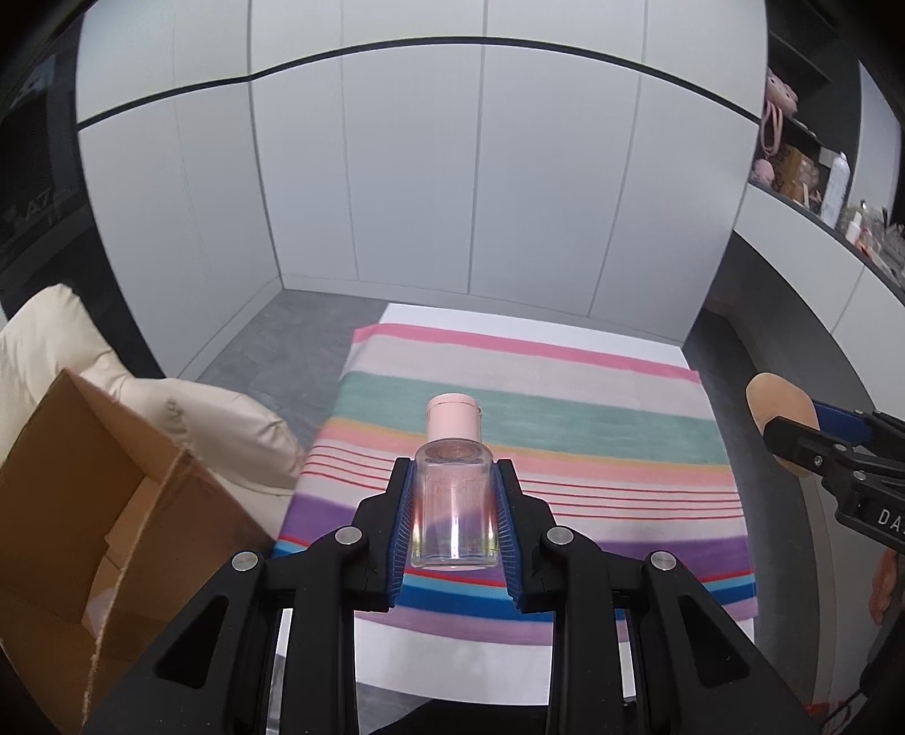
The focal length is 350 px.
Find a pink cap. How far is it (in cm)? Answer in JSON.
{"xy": [453, 419], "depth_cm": 11.8}
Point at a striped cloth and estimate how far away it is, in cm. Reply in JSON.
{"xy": [565, 418], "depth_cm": 42.3}
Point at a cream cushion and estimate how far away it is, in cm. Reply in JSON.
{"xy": [215, 418], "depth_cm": 32.9}
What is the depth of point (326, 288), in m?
1.442
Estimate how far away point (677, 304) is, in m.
1.080
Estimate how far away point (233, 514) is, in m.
0.237
